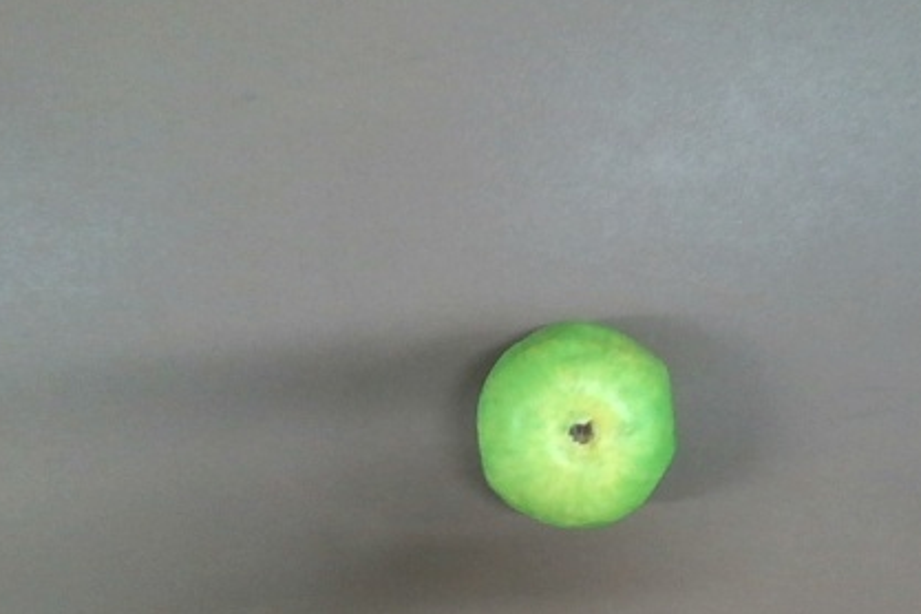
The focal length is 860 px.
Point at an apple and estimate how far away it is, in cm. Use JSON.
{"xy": [577, 396], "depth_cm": 30.0}
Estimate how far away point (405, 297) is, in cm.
35.8
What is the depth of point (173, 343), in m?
0.37
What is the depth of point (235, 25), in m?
0.34
